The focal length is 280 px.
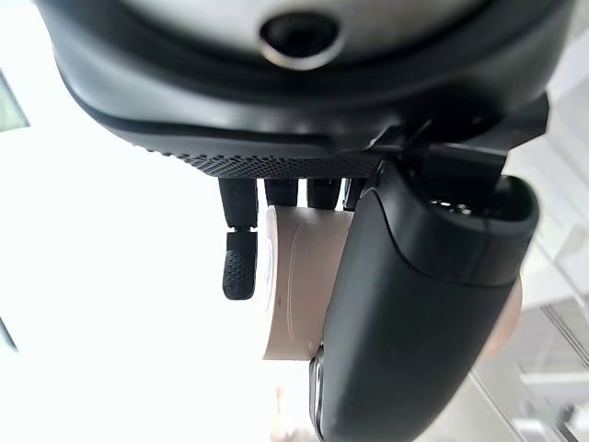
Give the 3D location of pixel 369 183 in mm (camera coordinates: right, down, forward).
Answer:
(16, -13, 72)

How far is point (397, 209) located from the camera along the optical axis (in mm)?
60

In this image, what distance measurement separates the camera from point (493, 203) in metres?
0.06

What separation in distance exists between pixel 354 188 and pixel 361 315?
83 mm

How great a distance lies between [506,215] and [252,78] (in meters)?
0.06

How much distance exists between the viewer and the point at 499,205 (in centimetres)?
6.0

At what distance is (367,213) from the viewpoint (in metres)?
0.07

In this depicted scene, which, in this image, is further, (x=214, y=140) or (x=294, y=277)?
(x=294, y=277)

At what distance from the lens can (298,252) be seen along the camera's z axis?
11.0 centimetres

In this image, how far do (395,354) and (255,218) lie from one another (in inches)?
3.73

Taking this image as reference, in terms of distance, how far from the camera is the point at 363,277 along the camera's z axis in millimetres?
70

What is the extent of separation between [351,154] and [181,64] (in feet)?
0.14

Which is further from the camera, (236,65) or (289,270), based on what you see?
(289,270)

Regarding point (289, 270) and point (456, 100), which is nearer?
point (456, 100)

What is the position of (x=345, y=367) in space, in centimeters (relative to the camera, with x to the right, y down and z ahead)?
(1.1, 4.0, 8.1)

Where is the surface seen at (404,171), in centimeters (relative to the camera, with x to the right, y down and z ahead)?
(2.1, -1.3, 6.1)

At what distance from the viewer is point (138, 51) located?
0.05m

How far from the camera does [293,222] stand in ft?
0.40

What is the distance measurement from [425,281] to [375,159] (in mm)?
33

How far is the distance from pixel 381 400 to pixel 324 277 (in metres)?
0.04

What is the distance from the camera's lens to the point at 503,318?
13.1 cm
